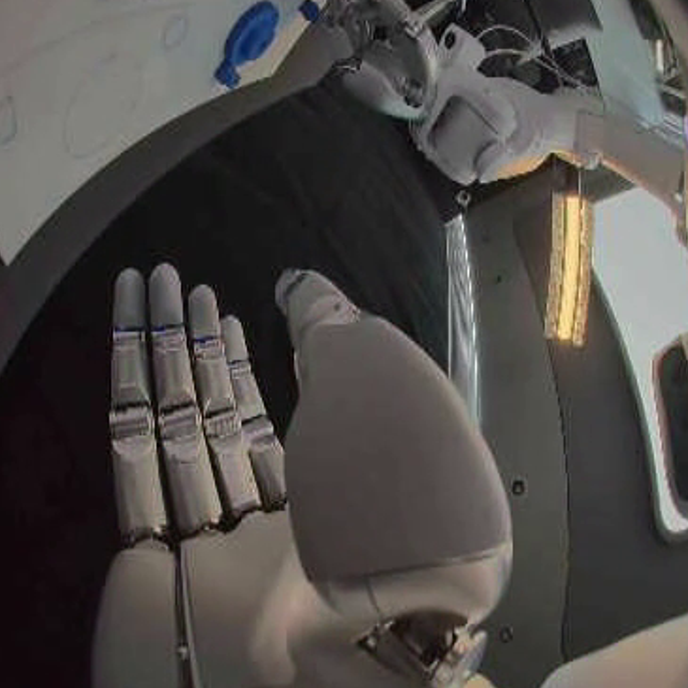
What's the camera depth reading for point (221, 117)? approximately 292 millimetres
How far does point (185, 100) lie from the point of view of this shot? approximately 168 millimetres
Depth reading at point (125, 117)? approximately 112 millimetres
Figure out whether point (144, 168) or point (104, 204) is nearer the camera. point (104, 204)
